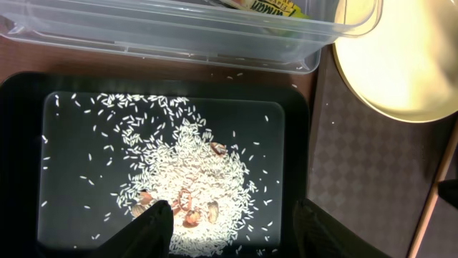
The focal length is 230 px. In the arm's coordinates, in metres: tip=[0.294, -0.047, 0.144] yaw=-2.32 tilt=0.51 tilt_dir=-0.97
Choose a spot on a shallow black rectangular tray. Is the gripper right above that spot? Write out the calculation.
Shallow black rectangular tray: pixel (26, 89)
Going straight down, the gripper lands at: (212, 166)
Error right in the image ≈ -0.169 m
Error up in the image ≈ 0.073 m
Image right, in the arm's axes = (cos(yaw), sin(yaw)) = (cos(-2.32), sin(-2.32)) = (-0.681, -0.732)
Image up, in the arm's axes = (-sin(yaw), cos(yaw)) = (0.732, -0.681)
Move = error right × image right + error up × image up = -0.169 × (-0.681, -0.732) + 0.073 × (0.732, -0.681) = (0.169, 0.074) m
Target = tip + move = (0.294, -0.047) + (0.169, 0.074) = (0.463, 0.027) m
Length of the move = √(0.169² + 0.074²) = 0.184 m
Lined up (within 0.02 m)? 0.184 ≥ 0.02, so no
